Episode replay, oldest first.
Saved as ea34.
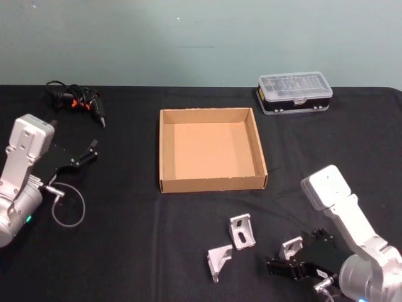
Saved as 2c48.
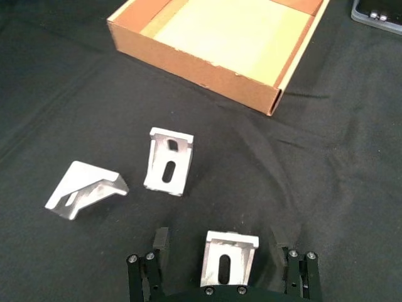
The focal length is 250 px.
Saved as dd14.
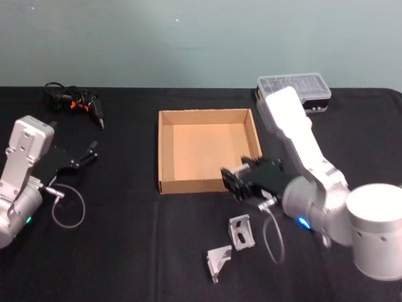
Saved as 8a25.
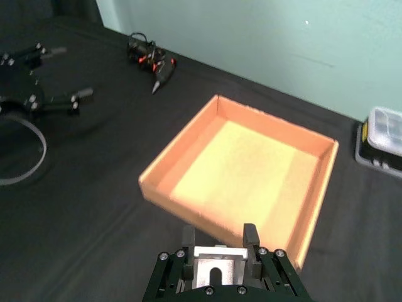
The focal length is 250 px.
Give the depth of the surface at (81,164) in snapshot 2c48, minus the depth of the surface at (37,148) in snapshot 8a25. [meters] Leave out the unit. -0.177
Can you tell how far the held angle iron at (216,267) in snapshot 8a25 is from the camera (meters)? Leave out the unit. 0.151
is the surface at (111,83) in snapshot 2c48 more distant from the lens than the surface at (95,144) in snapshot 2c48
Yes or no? yes
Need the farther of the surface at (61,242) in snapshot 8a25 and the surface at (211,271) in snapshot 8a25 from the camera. surface at (61,242) in snapshot 8a25
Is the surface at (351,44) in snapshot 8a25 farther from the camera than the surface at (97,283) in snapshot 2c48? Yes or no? yes
